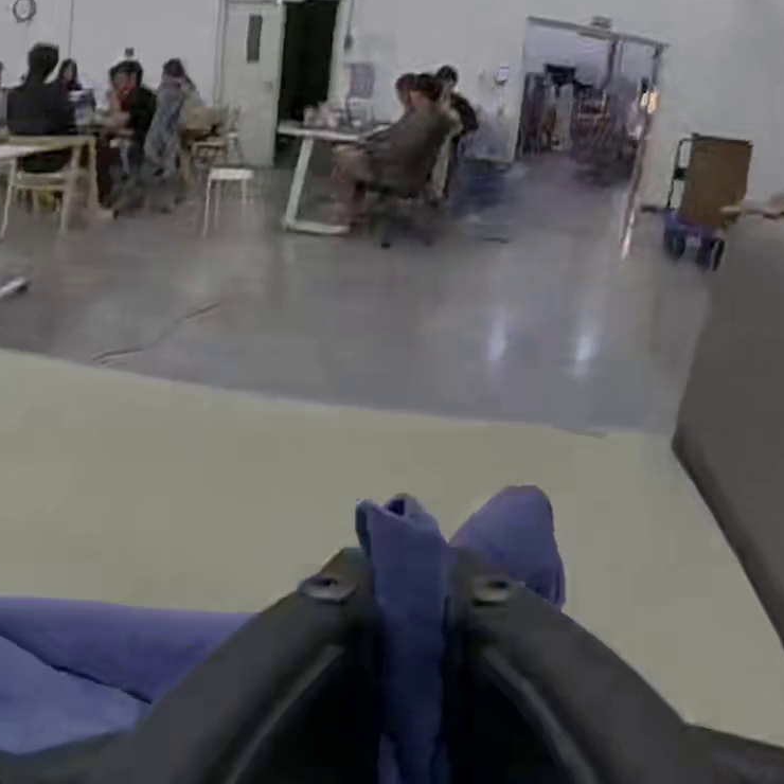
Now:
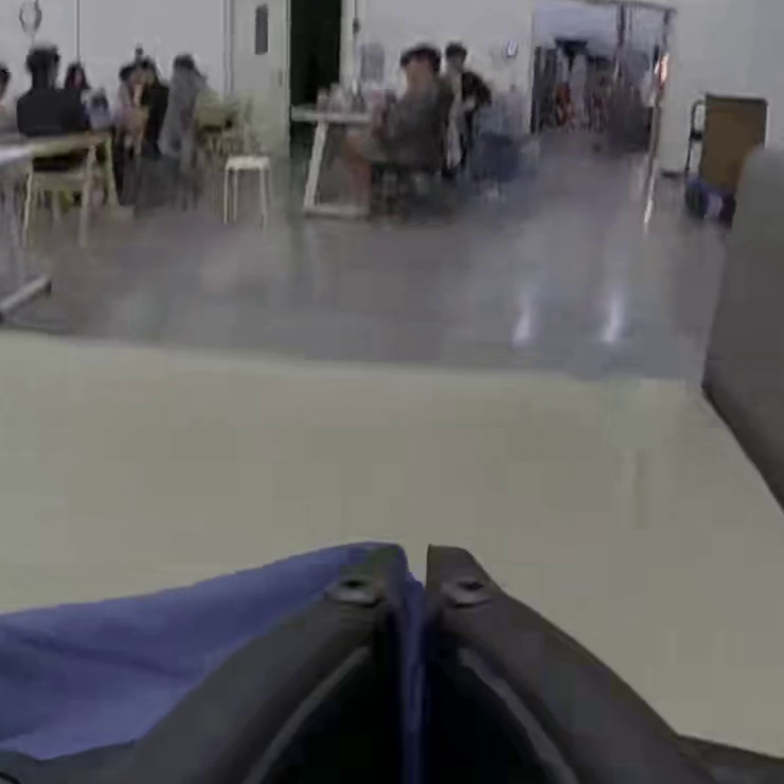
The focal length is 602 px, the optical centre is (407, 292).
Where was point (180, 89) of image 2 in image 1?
[168, 95]
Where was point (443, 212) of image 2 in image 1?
[424, 235]
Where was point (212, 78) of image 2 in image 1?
[201, 85]
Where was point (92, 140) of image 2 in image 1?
[77, 141]
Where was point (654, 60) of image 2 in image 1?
[642, 92]
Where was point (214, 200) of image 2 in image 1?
[195, 209]
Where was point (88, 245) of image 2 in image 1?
[66, 247]
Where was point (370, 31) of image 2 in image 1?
[362, 47]
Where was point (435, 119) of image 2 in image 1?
[426, 149]
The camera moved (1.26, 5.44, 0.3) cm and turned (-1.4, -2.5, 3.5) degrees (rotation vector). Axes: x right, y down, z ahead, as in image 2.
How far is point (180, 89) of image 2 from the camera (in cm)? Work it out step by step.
Match in image 1: (168, 95)
Lens distortion: too large to triangulate
Depth ≈ 442.5 cm
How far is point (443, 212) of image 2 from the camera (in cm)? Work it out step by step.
Match in image 1: (424, 235)
Lens distortion: small
Without the rotation = (424, 235) rotated by (1.4, 2.5, -3.5) degrees = (446, 218)
Disparity in y = 218 − 212 = 6 px, too small to triangulate
Depth ≈ 465.0 cm
